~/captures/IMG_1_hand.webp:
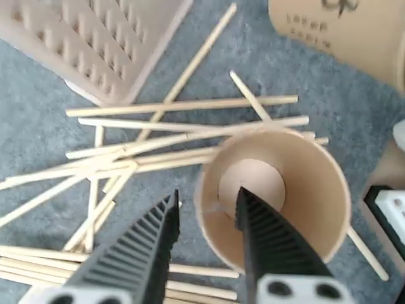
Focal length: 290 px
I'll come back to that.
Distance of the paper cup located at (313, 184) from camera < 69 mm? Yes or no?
no
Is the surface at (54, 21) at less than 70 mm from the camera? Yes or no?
no
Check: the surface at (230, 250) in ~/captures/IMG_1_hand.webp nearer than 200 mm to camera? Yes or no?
yes
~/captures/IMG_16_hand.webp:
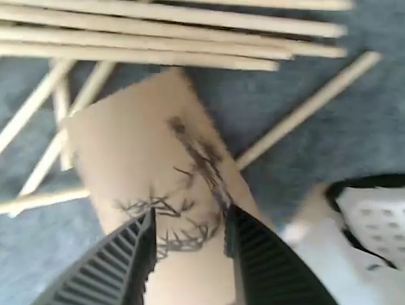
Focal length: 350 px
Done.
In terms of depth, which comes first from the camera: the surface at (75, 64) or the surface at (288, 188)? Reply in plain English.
Comparing how far the surface at (75, 64) and the surface at (288, 188) are from the camera, the nearer is the surface at (75, 64).
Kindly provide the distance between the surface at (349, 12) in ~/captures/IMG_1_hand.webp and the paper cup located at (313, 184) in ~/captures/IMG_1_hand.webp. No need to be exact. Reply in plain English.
The real-world distance between the surface at (349, 12) in ~/captures/IMG_1_hand.webp and the paper cup located at (313, 184) in ~/captures/IMG_1_hand.webp is approximately 92 mm.
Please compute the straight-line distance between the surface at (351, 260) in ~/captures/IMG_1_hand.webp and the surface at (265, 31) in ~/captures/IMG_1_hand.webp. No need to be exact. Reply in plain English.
Measured point to point, the surface at (351, 260) in ~/captures/IMG_1_hand.webp and the surface at (265, 31) in ~/captures/IMG_1_hand.webp are 193 mm apart.
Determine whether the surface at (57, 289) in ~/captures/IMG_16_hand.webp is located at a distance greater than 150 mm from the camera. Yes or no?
no
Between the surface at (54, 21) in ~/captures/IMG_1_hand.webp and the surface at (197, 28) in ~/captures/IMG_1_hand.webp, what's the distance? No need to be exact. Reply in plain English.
The Euclidean distance from the surface at (54, 21) in ~/captures/IMG_1_hand.webp to the surface at (197, 28) in ~/captures/IMG_1_hand.webp measures 134 mm.
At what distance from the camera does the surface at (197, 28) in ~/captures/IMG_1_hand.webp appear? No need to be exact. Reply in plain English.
The depth of the surface at (197, 28) in ~/captures/IMG_1_hand.webp is 250 mm.
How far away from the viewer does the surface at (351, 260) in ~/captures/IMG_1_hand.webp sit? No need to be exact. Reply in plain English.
The distance from the camera to the surface at (351, 260) in ~/captures/IMG_1_hand.webp comes out to 212 mm.
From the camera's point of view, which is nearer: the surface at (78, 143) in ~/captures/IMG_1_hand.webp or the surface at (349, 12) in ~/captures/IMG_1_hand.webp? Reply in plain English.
In the comparison between the surface at (78, 143) in ~/captures/IMG_1_hand.webp and the surface at (349, 12) in ~/captures/IMG_1_hand.webp, the closer to the camera is the surface at (349, 12) in ~/captures/IMG_1_hand.webp.
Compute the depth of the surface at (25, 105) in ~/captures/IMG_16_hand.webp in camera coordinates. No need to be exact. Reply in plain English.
The distance from the camera to the surface at (25, 105) in ~/captures/IMG_16_hand.webp is 161 mm.
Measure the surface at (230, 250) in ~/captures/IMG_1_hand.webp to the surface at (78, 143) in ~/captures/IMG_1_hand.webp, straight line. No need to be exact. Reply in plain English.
Measured in 3D, the distance from the surface at (230, 250) in ~/captures/IMG_1_hand.webp to the surface at (78, 143) in ~/captures/IMG_1_hand.webp is 174 mm.
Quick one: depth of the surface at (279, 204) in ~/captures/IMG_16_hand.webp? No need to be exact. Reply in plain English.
Measured from the camera, the surface at (279, 204) in ~/captures/IMG_16_hand.webp is 196 mm away.
